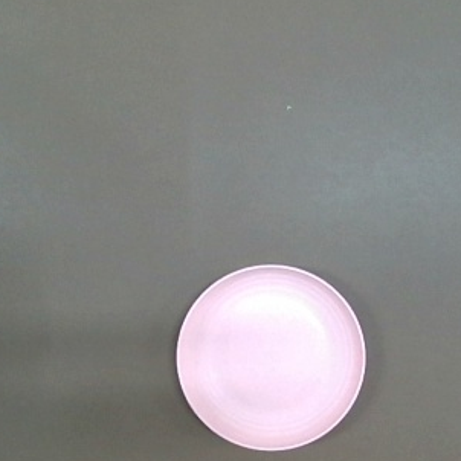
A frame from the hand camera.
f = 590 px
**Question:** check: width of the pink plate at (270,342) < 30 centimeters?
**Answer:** Yes

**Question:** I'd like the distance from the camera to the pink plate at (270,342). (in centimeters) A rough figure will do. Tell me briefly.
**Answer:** From the lens, the pink plate at (270,342) is about 63 centimeters away.

